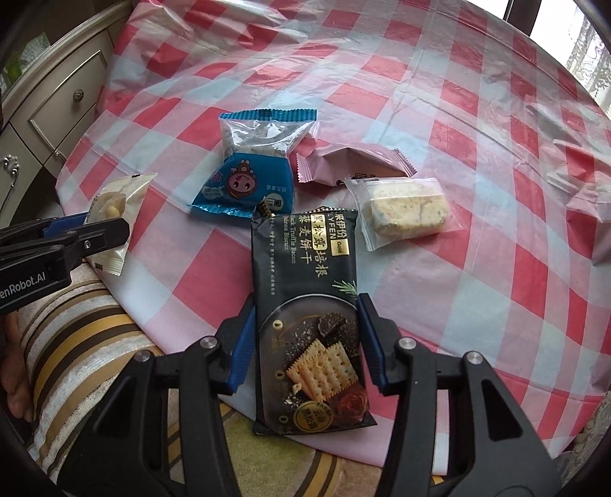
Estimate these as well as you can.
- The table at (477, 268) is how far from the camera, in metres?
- 0.141 metres.
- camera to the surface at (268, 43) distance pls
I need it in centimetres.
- 28.8 centimetres.
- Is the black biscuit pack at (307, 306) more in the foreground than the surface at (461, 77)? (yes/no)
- Yes.
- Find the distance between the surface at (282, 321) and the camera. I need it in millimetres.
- 105 millimetres.
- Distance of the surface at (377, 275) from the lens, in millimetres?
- 140 millimetres.
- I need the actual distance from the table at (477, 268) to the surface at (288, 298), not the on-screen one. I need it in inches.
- 5.4 inches.
